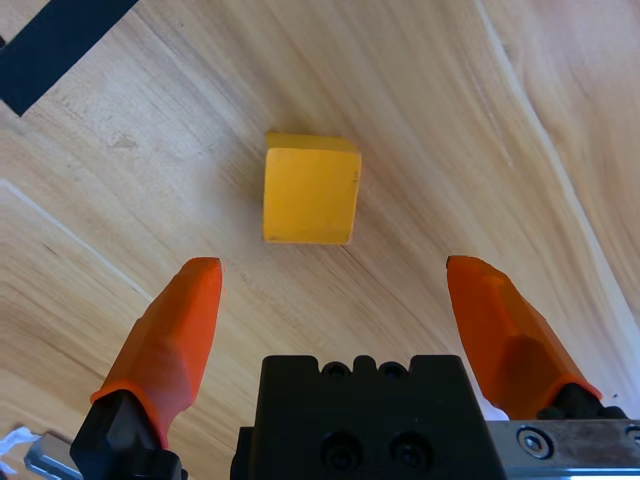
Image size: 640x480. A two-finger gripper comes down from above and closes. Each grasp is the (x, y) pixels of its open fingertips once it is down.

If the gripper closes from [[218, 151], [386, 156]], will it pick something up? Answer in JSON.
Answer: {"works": true}

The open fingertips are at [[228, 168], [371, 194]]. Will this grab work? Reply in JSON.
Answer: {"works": true}

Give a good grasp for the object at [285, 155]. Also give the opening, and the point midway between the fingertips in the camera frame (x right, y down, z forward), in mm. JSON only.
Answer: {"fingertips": [[238, 176], [365, 183]], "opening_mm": 61, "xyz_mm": [-8, -33, 187]}

